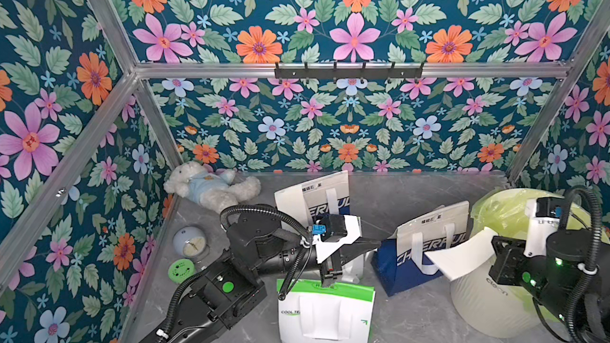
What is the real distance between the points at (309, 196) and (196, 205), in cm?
43.1
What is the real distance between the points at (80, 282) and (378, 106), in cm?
90.5
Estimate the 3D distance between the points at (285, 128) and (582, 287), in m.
0.906
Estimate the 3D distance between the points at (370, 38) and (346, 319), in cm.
69.4
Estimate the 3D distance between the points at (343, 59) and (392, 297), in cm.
65.8
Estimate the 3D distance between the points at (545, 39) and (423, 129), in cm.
39.0
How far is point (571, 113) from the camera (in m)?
0.977
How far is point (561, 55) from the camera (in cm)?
93.7
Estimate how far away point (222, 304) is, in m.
0.461
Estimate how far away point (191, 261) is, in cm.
96.0
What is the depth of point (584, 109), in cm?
93.0
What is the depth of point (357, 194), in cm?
119.9
